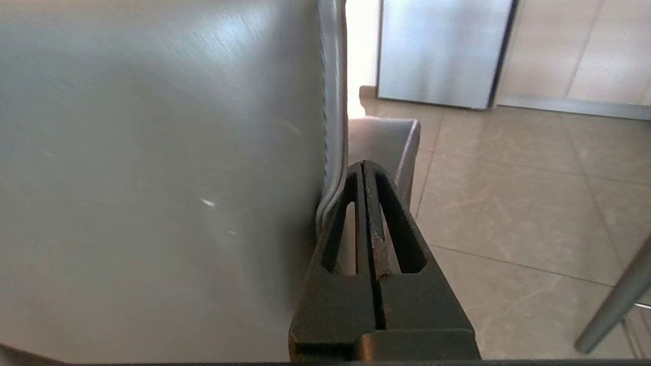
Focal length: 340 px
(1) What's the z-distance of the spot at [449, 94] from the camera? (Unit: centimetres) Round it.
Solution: 192 centimetres
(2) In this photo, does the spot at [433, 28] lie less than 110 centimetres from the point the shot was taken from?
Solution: No
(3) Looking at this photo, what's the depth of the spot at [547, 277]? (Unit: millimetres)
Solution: 984 millimetres
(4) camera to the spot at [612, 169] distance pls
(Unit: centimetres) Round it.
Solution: 144 centimetres
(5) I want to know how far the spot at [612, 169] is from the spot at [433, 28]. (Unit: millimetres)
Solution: 1049 millimetres
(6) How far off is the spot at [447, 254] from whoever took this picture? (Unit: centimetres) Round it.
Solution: 106 centimetres
